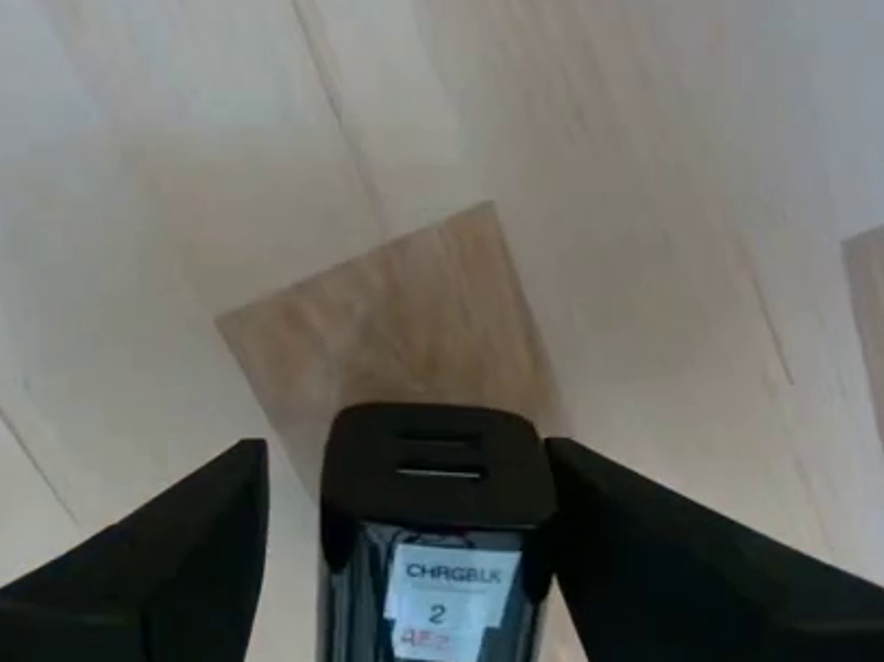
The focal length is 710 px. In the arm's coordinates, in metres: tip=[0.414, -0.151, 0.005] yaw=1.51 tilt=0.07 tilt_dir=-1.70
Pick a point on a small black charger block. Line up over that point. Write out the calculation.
Small black charger block: pixel (436, 571)
Spot straight below the gripper: (411, 471)
Offset right in the image: about 0.003 m
Offset up in the image: about 0.000 m
Image right, in the arm's axes = (cos(yaw), sin(yaw)) = (cos(1.51), sin(1.51)) = (0.061, 0.998)
Image up, in the arm's axes = (-sin(yaw), cos(yaw)) = (-0.998, 0.061)
Move = offset right * image right + offset up * image up = 0.003 * (0.061, 0.998) + 0.000 * (-0.998, 0.061) = (0.000, 0.003) m
Goal = tip + move = (0.414, -0.151) + (0.000, 0.003) = (0.414, -0.148) m
Distance to move = sqrt(0.000^2 + 0.003^2) = 0.003 m
Lined up before moving (within 0.02 m)? 0.003 < 0.02, so yes
